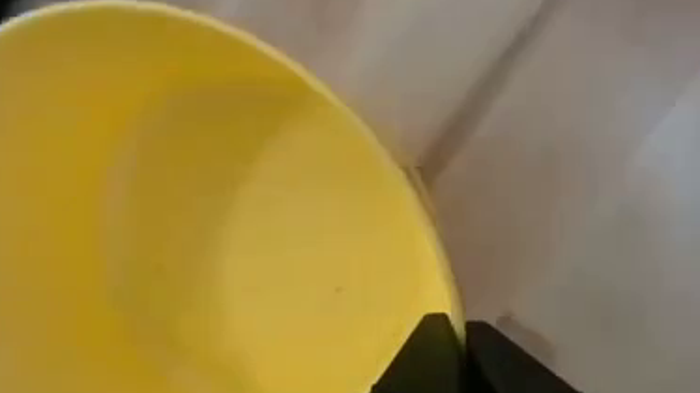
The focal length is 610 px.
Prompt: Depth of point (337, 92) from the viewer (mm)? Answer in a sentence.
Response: The distance from the camera to point (337, 92) is 192 millimetres.

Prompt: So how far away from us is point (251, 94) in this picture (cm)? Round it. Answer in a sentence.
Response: From the viewpoint of this photo, point (251, 94) is 14 centimetres away.

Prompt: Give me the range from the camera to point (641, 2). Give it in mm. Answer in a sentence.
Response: In this image, the depth of point (641, 2) is roughly 170 millimetres.

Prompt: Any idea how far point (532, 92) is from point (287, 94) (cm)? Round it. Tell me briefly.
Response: Straight-line distance, point (532, 92) to point (287, 94): 8 centimetres.

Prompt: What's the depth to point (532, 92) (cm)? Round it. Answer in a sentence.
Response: The range from the camera to point (532, 92) is 18 centimetres.

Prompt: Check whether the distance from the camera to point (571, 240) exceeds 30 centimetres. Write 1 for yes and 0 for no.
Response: 0

